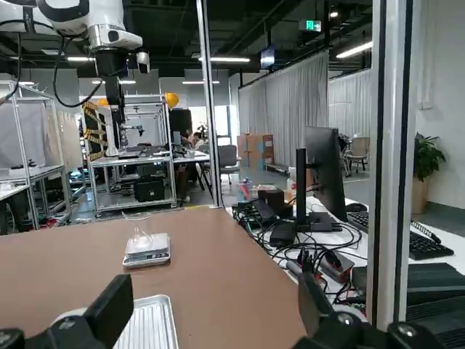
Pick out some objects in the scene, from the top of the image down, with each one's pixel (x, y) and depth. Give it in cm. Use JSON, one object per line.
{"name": "black computer monitor", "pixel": [322, 145], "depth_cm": 105.2}
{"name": "black computer mouse", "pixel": [354, 207], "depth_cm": 134.9}
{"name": "black keyboard", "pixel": [421, 247], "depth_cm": 90.4}
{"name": "digital scale", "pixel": [152, 249], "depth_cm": 93.2}
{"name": "silver metal tray", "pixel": [151, 324], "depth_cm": 60.7}

